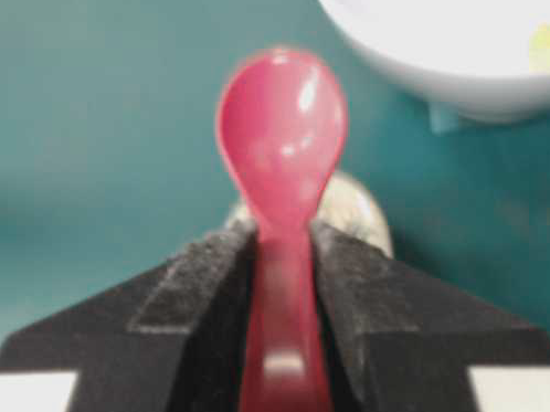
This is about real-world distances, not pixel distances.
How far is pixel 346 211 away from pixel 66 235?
0.139 metres

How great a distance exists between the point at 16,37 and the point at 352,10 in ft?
0.754

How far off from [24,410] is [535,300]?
0.232 m

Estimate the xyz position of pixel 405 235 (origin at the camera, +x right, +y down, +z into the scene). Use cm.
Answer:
(5.4, 1.2, 29.7)

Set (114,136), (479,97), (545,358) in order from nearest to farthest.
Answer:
(545,358), (479,97), (114,136)

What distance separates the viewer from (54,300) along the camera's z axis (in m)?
0.319

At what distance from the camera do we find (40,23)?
433mm

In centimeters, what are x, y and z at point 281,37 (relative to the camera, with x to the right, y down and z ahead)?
(0.3, -8.9, 38.0)

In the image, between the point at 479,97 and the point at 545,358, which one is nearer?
the point at 545,358

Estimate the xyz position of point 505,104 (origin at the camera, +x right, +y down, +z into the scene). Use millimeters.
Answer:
(82, -36, 254)

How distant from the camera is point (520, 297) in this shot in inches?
10.70

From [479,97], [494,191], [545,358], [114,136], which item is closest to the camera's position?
[545,358]

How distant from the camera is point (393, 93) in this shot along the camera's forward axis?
13.40 inches

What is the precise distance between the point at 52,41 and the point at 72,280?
166 millimetres

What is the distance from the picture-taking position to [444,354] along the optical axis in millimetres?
84

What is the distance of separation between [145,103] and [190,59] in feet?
0.117

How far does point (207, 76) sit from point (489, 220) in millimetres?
166

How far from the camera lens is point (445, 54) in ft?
1.064

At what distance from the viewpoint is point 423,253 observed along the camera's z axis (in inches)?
11.44

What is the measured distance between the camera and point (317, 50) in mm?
369

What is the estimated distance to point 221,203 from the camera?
32.7 centimetres

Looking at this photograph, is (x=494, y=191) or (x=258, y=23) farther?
(x=258, y=23)

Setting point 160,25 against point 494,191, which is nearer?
point 494,191
